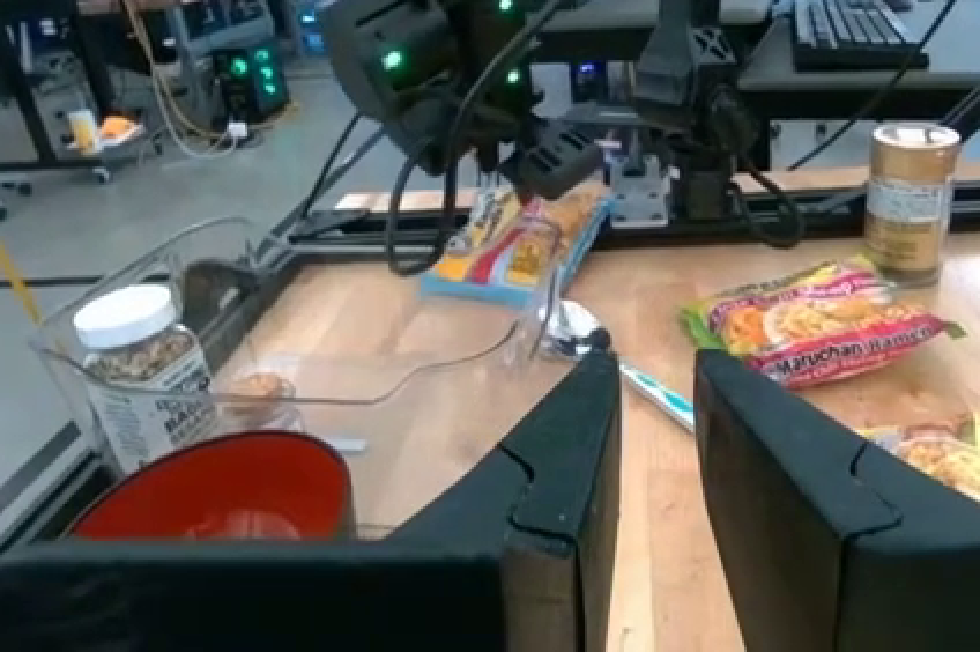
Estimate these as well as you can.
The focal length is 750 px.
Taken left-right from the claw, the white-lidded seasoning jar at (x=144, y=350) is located 23 cm to the left.
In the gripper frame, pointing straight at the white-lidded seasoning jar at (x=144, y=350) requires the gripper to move down.
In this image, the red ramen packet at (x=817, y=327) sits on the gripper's right.
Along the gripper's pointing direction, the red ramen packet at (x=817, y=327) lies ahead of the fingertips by 31 cm.
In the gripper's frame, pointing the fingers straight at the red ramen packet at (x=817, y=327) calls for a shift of 13 cm to the right and 14 cm down.
